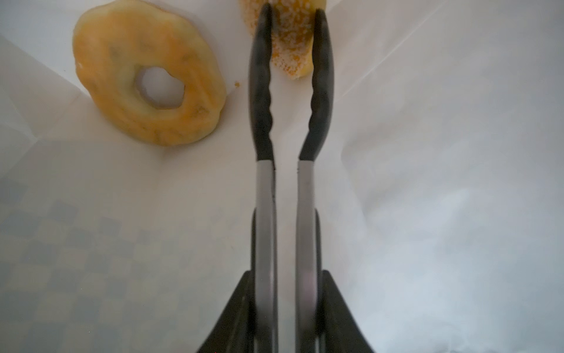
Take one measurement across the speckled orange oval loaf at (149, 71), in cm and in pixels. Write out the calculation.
True size ≈ 10.3 cm
Endpoints: (97, 106), (201, 37)
Size in pixels = √((201 - 97)² + (106 - 37)²) = 125 px
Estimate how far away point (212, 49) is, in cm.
17.6
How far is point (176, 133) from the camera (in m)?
0.192
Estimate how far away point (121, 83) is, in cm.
15.9
